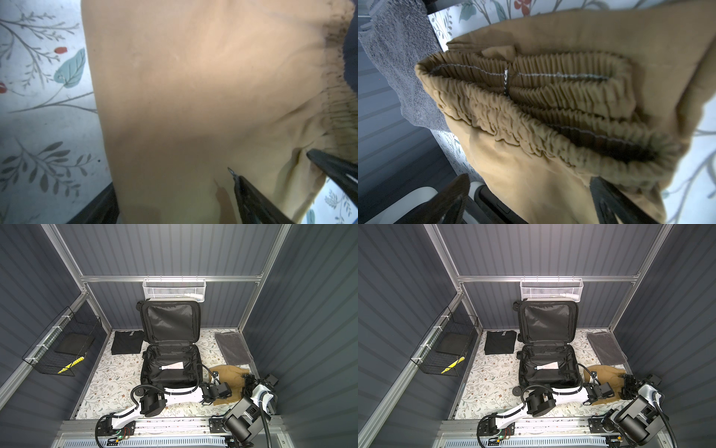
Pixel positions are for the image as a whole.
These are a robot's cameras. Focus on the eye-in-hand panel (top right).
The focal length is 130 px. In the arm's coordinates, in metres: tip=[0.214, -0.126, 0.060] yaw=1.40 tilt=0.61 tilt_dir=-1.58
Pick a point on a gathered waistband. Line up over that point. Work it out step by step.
Gathered waistband: at (532, 116)
Spot straight below the gripper: (548, 151)
Error right in the image ≈ -0.009 m
Error up in the image ≈ 0.041 m
Image right, in the arm's axes = (cos(yaw), sin(yaw)) = (cos(1.40), sin(1.40)) = (0.170, 0.985)
Image up, in the arm's axes = (-sin(yaw), cos(yaw)) = (-0.985, 0.170)
Move = error right × image right + error up × image up = -0.009 × (0.170, 0.985) + 0.041 × (-0.985, 0.170) = (-0.042, -0.002) m
Target = tip + move = (0.214, -0.126) + (-0.042, -0.002) = (0.172, -0.128) m
Distance to move = √((-0.042)² + (-0.002)²) = 0.042 m
Lined up to begin with (within 0.02 m)? 0.042 ≥ 0.02, so no
